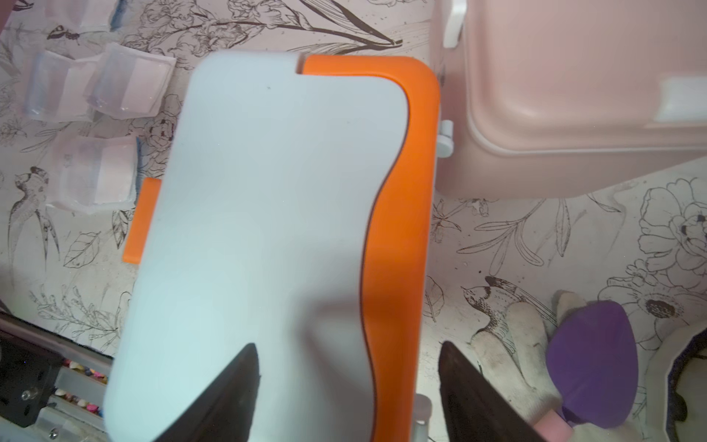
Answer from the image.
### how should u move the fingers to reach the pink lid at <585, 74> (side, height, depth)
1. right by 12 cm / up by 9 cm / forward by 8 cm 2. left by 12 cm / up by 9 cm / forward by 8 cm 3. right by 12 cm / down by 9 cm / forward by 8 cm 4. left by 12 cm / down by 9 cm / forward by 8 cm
1.

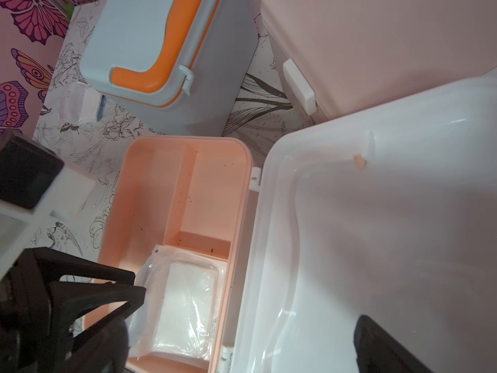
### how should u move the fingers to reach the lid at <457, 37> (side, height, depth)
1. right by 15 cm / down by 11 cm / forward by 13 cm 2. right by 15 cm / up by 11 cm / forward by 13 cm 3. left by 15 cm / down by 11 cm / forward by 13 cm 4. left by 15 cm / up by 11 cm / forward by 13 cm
2.

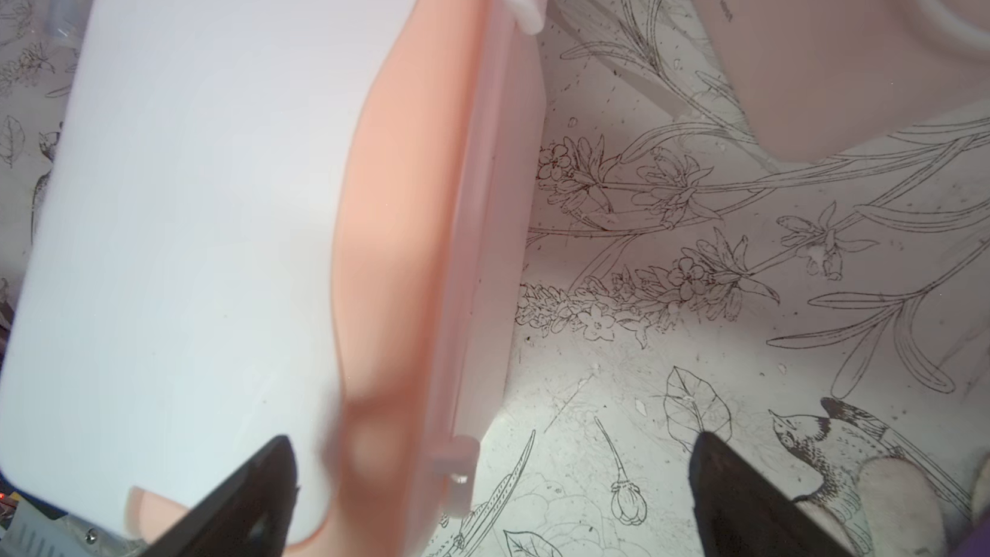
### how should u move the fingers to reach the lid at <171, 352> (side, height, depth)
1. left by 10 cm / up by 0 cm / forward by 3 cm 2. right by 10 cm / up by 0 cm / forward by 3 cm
1.

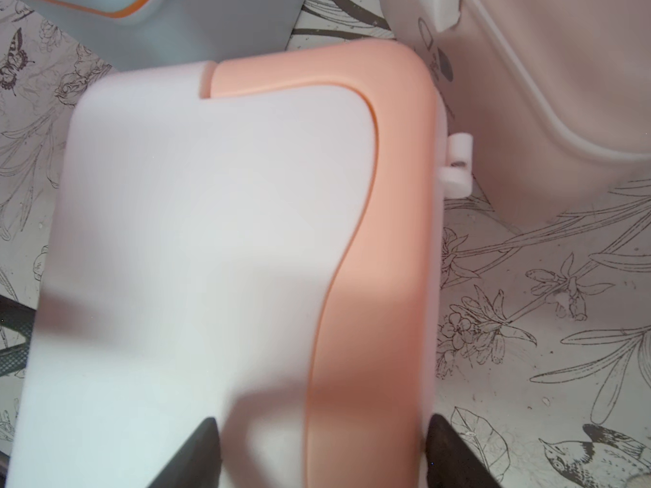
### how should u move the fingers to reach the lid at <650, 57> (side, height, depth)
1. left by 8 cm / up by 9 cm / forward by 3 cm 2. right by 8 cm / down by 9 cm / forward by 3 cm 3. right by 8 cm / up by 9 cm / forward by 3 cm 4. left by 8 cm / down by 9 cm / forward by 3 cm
3.

